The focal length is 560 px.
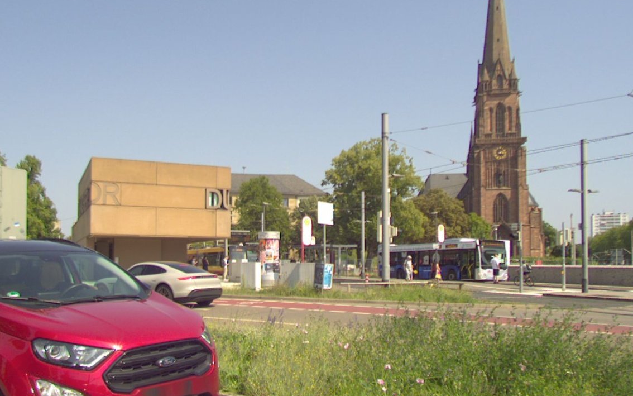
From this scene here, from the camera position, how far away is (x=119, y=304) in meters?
4.02

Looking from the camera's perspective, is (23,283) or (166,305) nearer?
(166,305)

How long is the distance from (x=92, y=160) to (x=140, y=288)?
1230 inches

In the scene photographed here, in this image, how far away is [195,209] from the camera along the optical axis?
1422 inches

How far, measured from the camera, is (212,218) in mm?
36600

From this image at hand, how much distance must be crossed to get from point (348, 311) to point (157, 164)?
2306 centimetres

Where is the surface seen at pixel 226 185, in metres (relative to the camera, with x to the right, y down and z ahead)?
(-6.13, -0.80, 37.26)

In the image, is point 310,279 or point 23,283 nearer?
point 23,283

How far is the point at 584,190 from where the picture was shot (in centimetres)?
2800

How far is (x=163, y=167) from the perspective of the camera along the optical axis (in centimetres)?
3546

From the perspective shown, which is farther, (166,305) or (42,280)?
(42,280)

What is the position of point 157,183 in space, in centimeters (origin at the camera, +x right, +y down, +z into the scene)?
(-1030, -93, 3516)

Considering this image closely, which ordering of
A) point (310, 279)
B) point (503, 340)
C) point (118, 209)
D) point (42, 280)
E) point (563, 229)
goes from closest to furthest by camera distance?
point (42, 280) < point (503, 340) < point (310, 279) < point (563, 229) < point (118, 209)

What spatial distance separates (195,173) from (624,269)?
29.6 m

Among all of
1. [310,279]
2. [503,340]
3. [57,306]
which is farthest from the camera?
[310,279]

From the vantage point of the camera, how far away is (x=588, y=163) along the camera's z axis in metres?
28.0

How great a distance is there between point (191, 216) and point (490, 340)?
1223 inches

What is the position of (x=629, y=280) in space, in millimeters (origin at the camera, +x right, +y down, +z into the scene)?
(20725, 5428, 39289)

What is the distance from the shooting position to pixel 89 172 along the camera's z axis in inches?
1350

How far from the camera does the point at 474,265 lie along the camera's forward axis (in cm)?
3836

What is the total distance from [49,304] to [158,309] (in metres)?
0.83

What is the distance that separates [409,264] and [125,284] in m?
34.7

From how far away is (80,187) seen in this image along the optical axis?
41848 mm
